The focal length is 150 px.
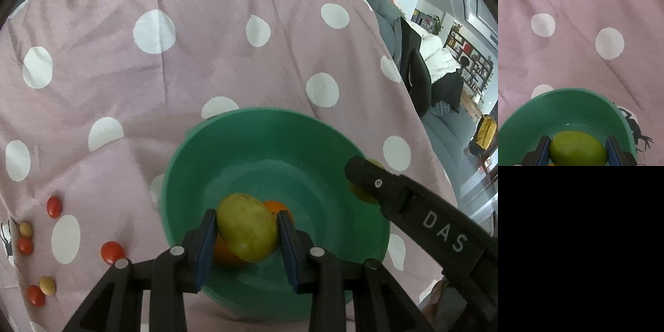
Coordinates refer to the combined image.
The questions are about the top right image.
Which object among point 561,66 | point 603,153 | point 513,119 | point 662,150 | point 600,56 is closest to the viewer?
point 603,153

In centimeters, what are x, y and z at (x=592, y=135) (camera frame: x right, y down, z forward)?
(1.7, 7.9, 22.4)

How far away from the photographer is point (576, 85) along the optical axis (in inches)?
13.44

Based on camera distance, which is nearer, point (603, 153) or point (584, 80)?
point (603, 153)

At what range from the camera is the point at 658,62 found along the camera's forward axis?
260 millimetres

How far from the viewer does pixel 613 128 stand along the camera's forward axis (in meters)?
0.180

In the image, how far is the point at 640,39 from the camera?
0.281 metres

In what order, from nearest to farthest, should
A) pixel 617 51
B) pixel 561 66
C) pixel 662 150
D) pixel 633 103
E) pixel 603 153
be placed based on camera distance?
pixel 603 153 < pixel 662 150 < pixel 633 103 < pixel 617 51 < pixel 561 66

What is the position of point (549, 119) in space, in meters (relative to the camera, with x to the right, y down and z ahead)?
(-0.051, 0.060, 0.243)

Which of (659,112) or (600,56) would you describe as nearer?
(659,112)

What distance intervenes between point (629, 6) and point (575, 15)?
0.420 feet

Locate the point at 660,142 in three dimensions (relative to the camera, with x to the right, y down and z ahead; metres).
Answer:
(0.125, 0.090, 0.204)

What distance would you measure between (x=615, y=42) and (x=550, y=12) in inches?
7.35

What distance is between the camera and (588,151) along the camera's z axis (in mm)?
97

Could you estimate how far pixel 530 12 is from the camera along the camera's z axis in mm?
344

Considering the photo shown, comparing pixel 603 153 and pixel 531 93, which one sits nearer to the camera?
pixel 603 153

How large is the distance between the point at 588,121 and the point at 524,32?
10.30 inches

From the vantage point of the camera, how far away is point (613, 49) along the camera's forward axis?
1.018ft

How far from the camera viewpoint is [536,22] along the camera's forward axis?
35.2cm

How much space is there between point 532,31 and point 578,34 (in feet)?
0.375

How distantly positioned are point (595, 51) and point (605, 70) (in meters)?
0.049

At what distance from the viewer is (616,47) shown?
12.03 inches

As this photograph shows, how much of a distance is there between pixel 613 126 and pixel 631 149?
0.188 ft
